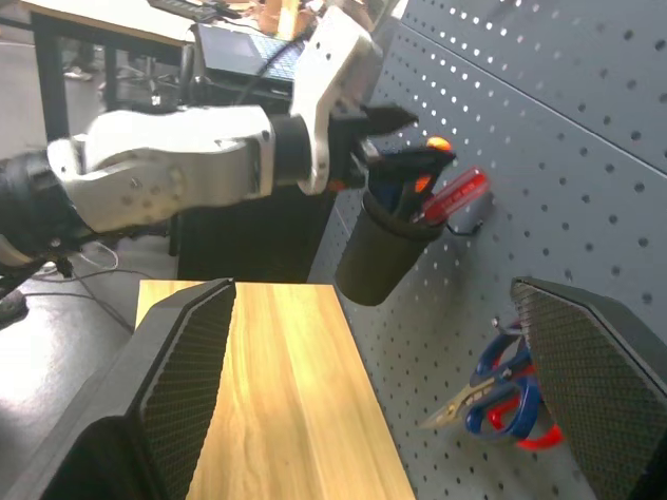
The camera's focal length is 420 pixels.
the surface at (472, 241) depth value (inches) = 15
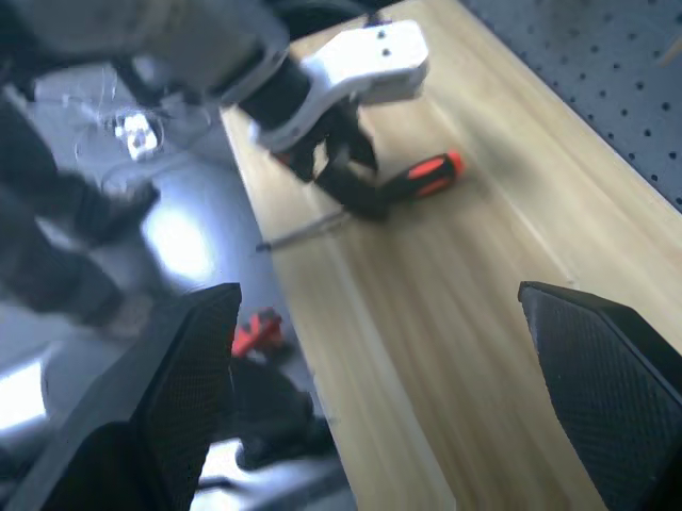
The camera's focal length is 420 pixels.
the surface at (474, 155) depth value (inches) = 14
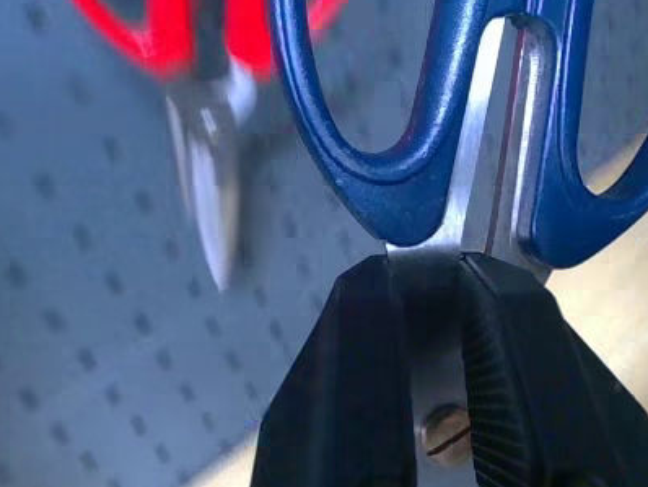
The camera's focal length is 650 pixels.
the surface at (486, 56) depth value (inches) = 4
